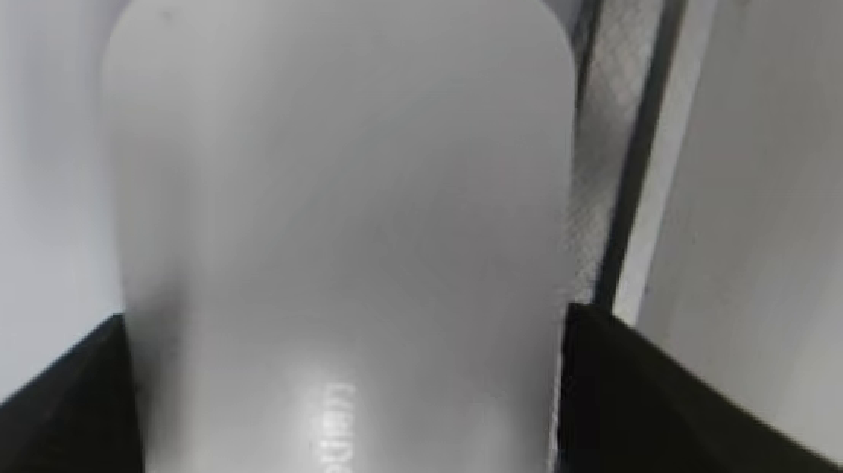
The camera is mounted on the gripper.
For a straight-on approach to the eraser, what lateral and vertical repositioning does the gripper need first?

Translate 0.1 cm to the left and 2.2 cm up.

